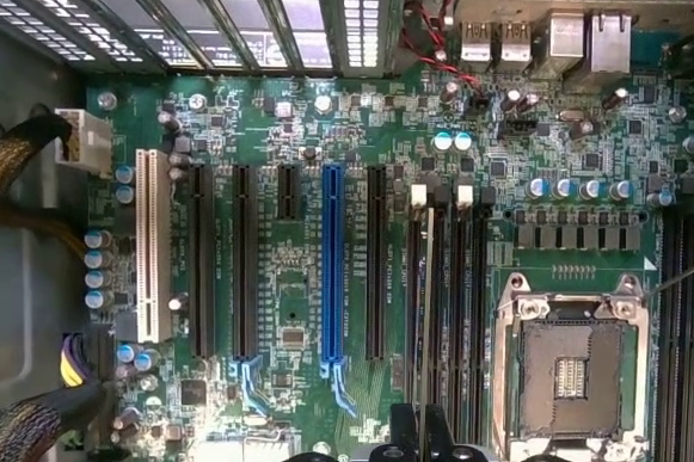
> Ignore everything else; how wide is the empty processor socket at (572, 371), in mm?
49 mm
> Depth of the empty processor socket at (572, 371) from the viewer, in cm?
22.9 cm
